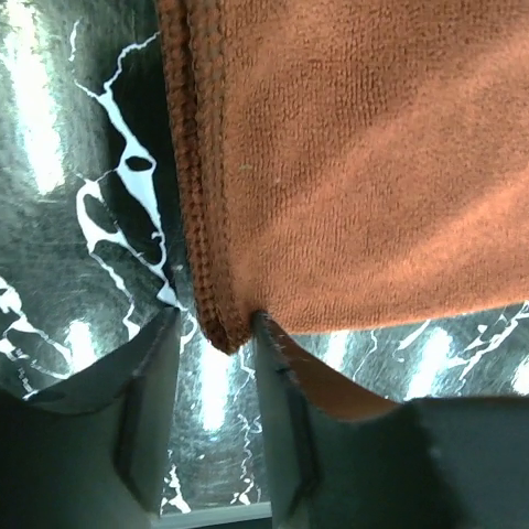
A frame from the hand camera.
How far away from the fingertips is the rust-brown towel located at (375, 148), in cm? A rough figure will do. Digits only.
8
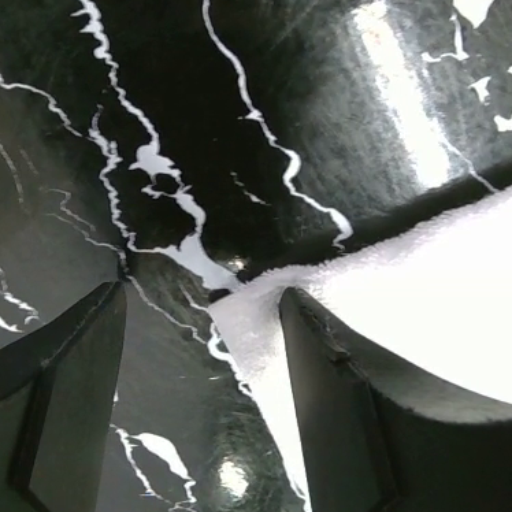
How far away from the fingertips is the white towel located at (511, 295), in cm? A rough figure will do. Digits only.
9
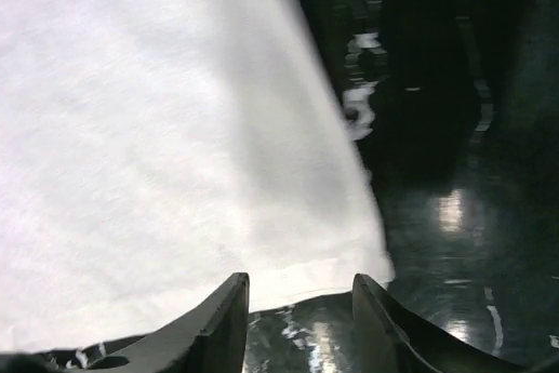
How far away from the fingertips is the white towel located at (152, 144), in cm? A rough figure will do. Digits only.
10
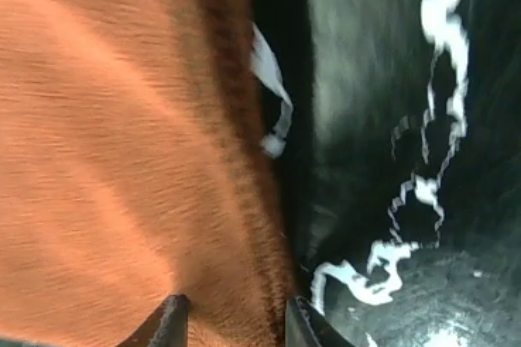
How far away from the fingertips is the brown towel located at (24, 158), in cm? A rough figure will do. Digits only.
8
